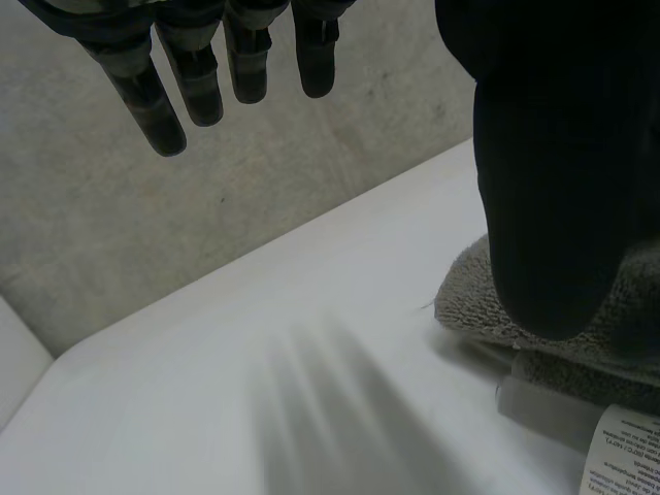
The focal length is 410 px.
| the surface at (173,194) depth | 0.63 m |
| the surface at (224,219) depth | 0.67 m |
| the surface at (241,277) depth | 0.59 m |
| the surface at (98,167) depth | 0.59 m |
